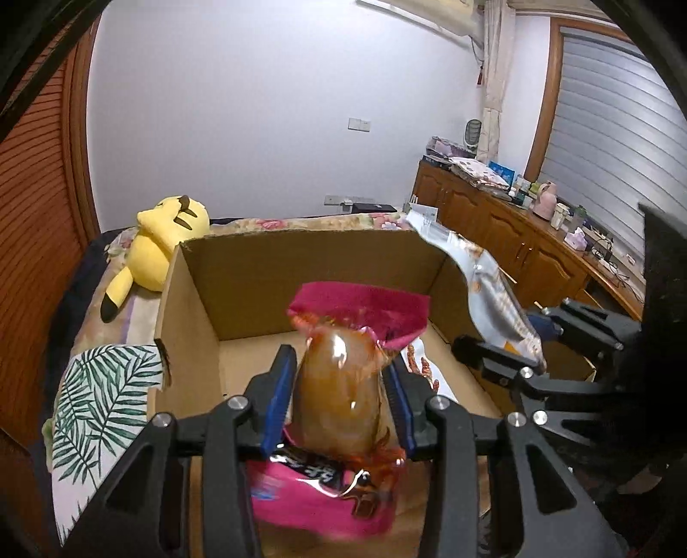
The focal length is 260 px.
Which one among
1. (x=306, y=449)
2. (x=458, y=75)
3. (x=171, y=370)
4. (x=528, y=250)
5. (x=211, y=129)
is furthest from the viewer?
(x=458, y=75)

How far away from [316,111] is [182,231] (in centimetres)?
134.7

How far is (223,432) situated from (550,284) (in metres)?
1.511

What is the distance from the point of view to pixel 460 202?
165.0 cm

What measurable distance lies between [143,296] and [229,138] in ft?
4.261

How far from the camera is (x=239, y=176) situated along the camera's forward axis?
1616 millimetres

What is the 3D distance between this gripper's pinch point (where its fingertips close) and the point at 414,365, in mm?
159

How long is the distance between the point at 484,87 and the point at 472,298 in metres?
2.336

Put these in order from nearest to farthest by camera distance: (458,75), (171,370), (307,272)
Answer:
1. (171,370)
2. (307,272)
3. (458,75)

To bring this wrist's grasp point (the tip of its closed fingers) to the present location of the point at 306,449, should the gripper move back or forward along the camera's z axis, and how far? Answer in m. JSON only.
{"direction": "back", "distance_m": 0.043}

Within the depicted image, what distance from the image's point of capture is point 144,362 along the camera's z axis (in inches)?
8.54

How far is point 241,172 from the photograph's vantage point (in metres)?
1.605

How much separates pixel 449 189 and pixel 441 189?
3.60 inches

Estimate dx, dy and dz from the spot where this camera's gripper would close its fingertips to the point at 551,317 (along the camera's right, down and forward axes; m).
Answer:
(0.141, -0.013, 0.003)

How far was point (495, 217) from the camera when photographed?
138.2cm

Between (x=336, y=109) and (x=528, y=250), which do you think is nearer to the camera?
(x=528, y=250)

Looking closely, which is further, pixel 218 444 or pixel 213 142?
pixel 213 142

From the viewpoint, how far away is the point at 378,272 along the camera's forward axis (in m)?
0.292

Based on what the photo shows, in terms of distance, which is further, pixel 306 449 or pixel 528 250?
pixel 528 250

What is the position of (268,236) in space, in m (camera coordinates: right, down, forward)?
(-0.063, -0.042, 0.219)

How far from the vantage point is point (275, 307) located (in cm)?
26.7

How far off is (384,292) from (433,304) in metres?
0.260

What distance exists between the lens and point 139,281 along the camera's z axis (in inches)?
22.79

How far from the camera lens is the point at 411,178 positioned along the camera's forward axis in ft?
6.843

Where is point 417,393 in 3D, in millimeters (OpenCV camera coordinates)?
(27, 39, 85)

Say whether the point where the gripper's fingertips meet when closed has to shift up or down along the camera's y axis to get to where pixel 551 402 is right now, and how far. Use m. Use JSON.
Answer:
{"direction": "down", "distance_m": 0.021}

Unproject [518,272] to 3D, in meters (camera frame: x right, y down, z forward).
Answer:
(1.019, -0.070, 1.267)
